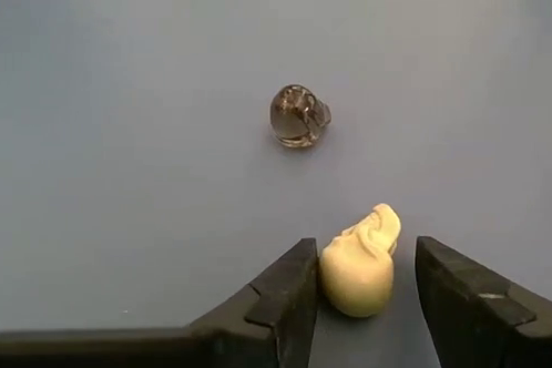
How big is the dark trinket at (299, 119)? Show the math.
True span ≈ 2.0 cm
Edges: (274, 98), (318, 136)
Span in pixels = sqrt((318 - 274)^2 + (136 - 98)^2) = 58 px
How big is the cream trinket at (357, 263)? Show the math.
True span ≈ 2.7 cm
Edges: (350, 316), (363, 219)
Span in pixels = sqrt((363 - 350)^2 + (316 - 219)^2) = 98 px
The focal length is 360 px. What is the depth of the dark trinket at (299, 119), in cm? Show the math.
Distance from the camera = focal length * true span / span in pixels = 360 * 2.0 / 58 = 12.4 cm
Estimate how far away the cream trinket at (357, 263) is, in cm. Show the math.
Distance from the camera = focal length * true span / span in pixels = 360 * 2.7 / 98 = 9.9 cm
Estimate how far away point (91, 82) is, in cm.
13.4
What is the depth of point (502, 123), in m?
0.151
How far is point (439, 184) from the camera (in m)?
0.130
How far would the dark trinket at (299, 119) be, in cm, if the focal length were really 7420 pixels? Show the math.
Distance from the camera = focal length * true span / span in pixels = 7420 * 2.0 / 58 = 255.9 cm
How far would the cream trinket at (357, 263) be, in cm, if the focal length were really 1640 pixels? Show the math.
Distance from the camera = focal length * true span / span in pixels = 1640 * 2.7 / 98 = 45.2 cm
